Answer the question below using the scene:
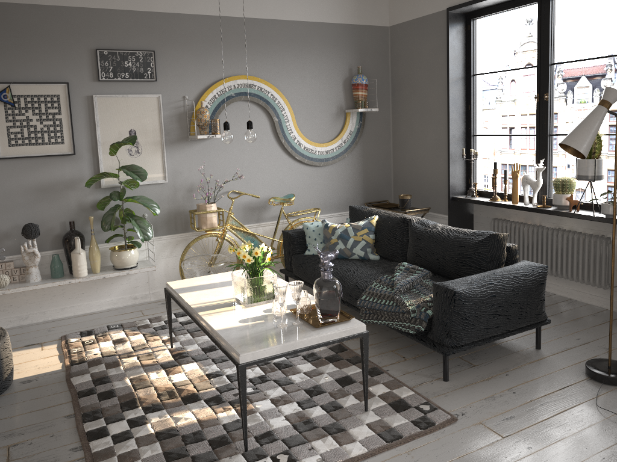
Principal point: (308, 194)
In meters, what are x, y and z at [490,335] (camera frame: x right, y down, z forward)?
(1.12, 0.87, 3.26)

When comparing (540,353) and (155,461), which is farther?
(540,353)

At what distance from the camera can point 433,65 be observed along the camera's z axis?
17.7ft

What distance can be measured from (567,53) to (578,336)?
3930cm

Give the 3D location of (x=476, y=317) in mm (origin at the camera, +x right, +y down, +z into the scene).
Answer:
(994, 725, 3145)

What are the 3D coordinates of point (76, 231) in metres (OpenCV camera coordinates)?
(-1.96, 0.31, 4.49)

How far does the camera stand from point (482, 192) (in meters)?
5.23

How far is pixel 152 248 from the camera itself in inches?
194

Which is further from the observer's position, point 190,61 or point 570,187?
point 190,61

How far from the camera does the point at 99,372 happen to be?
3.45 meters

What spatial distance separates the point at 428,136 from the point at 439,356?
266cm

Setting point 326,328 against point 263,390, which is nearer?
point 326,328

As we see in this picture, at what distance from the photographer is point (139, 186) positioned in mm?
4832

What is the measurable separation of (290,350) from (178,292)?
1.17 meters

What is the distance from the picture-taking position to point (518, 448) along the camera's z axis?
2.53 meters

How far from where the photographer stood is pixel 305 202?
5.66 metres

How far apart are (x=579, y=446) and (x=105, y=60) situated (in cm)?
435

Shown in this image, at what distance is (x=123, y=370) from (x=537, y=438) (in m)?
2.49

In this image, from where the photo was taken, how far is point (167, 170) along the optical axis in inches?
194

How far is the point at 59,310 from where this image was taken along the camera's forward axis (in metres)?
4.59

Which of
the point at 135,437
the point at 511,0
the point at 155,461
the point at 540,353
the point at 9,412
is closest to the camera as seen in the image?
the point at 155,461

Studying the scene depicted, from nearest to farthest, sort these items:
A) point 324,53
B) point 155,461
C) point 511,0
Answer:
point 155,461 < point 511,0 < point 324,53

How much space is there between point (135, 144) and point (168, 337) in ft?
5.80
